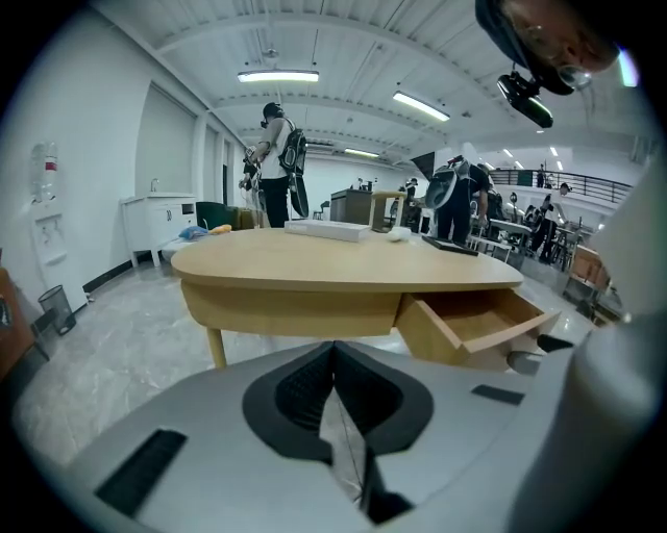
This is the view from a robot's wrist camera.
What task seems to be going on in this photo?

A gripper seems to be working at a wooden desk, perhaps opening or closing its drawer or putting something in it.

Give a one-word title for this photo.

Workshop

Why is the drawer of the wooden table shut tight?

It isn't shut; the drawer is pulled open.

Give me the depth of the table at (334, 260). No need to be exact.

28 cm.

